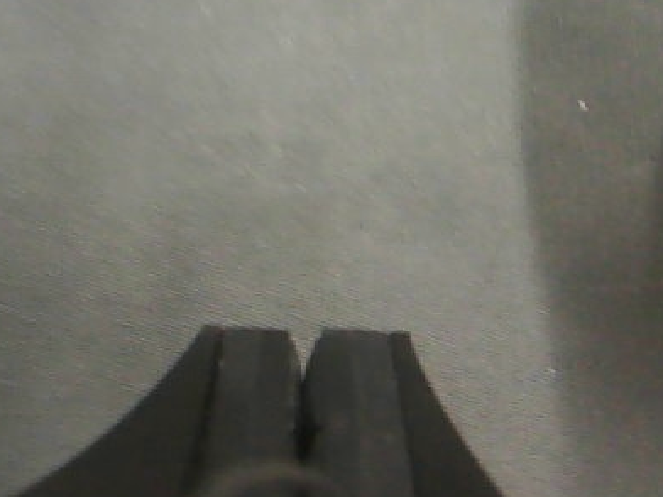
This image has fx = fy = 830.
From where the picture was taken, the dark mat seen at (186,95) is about 0.330 m away.
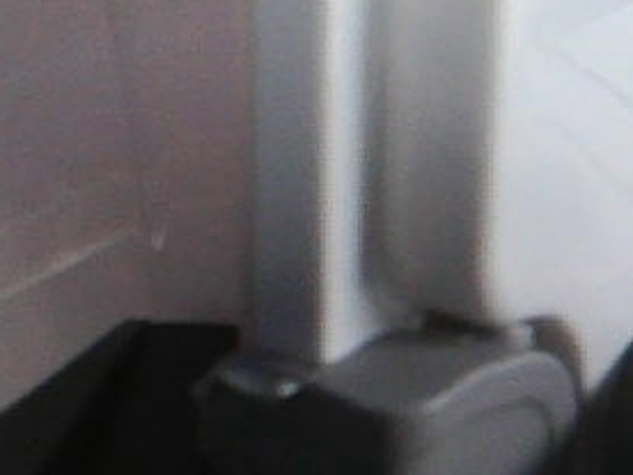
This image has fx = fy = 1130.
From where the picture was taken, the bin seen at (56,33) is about 0.115 m away.
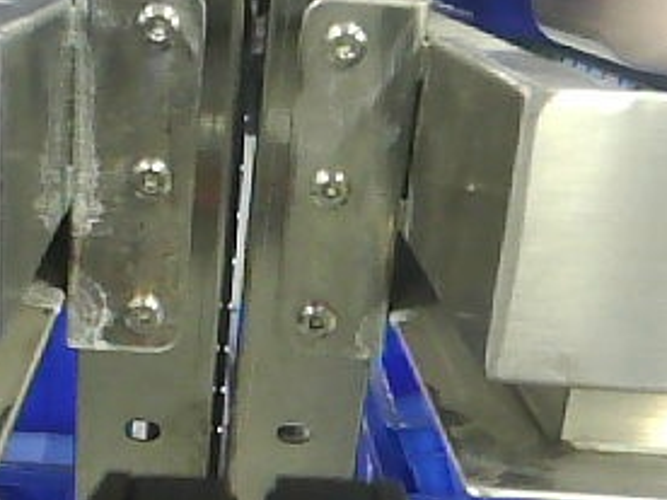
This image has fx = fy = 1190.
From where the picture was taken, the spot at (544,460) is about 0.307 m away.
